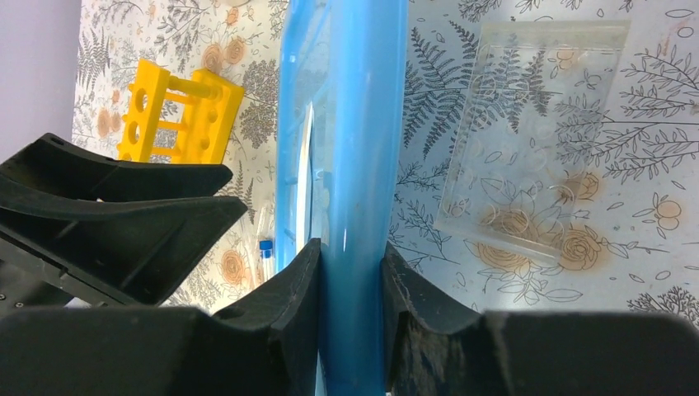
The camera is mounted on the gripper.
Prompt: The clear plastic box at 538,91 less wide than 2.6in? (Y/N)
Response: N

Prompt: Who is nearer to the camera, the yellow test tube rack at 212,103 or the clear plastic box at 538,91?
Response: The clear plastic box

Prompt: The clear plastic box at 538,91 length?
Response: 6.0in

